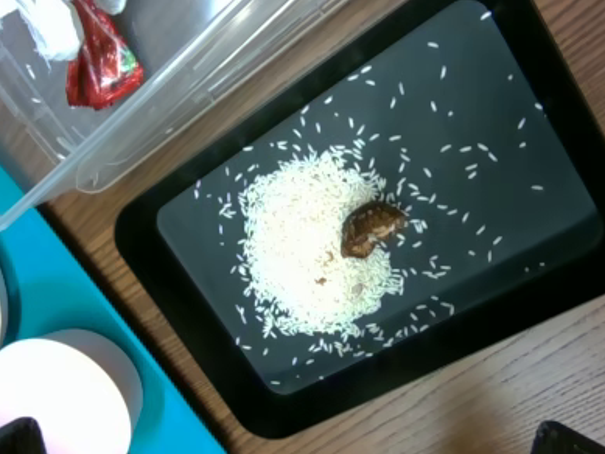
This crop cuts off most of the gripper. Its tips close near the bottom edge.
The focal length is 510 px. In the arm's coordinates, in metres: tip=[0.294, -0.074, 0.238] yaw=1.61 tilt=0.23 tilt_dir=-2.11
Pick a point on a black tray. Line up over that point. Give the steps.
Black tray: pixel (549, 199)
Going straight down, the gripper lands at: (358, 207)
Error right in the image ≈ 0.112 m
Error up in the image ≈ 0.008 m
Image right, in the arm's axes = (cos(yaw), sin(yaw)) = (cos(1.61), sin(1.61)) = (-0.039, 0.999)
Image up, in the arm's axes = (-sin(yaw), cos(yaw)) = (-0.999, -0.039)
Move = error right * image right + error up * image up = 0.112 * (-0.039, 0.999) + 0.008 * (-0.999, -0.039) = (-0.012, 0.112) m
New position = tip + move = (0.294, -0.074) + (-0.012, 0.112) = (0.282, 0.038) m
Length of the move = sqrt((-0.012)^2 + 0.112^2) = 0.113 m
Lined up before the move (within 0.02 m)? 0.113 >= 0.02, so no
